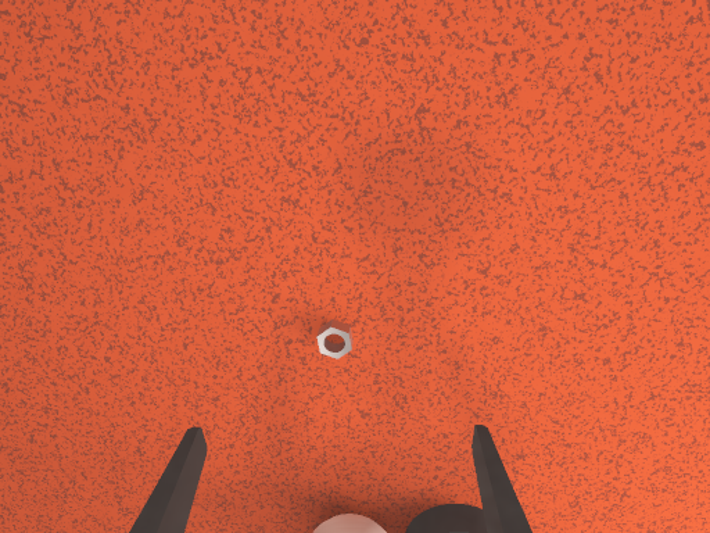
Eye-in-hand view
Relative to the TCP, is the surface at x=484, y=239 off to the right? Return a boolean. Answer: True
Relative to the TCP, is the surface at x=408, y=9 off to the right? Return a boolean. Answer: True
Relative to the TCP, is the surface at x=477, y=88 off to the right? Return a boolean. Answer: True
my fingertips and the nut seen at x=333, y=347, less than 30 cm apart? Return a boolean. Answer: True
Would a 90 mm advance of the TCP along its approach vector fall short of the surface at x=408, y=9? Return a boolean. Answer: True
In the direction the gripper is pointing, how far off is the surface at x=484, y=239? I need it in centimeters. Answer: 11.2 cm more.
